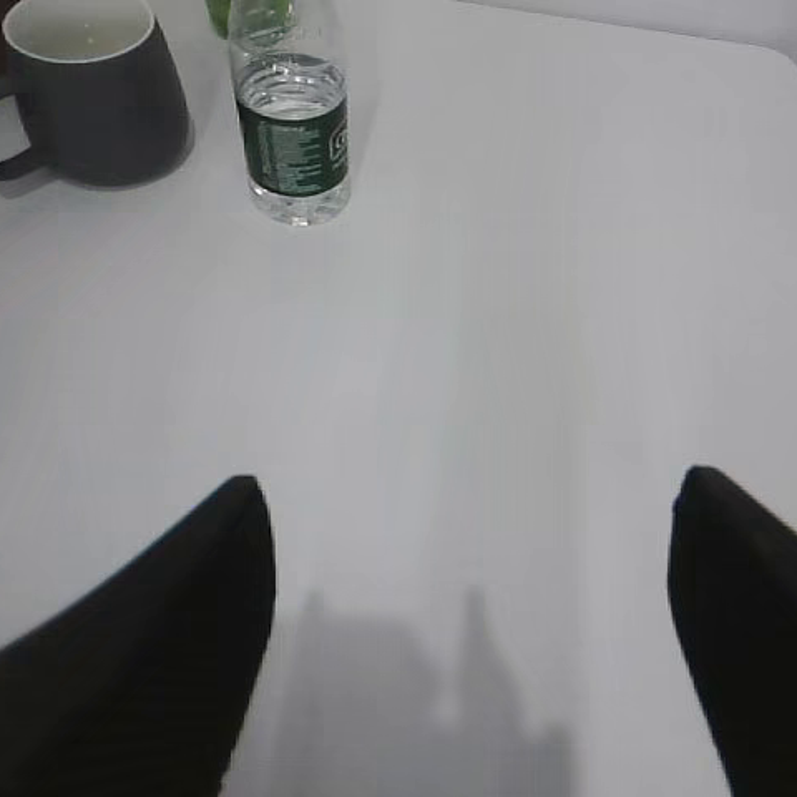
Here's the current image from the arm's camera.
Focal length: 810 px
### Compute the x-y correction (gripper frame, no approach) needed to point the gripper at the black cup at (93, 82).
Left 18.7 centimeters, up 3.3 centimeters.

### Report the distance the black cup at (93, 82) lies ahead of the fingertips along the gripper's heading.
34.2 centimeters.

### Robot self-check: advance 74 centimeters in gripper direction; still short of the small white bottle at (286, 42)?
No.

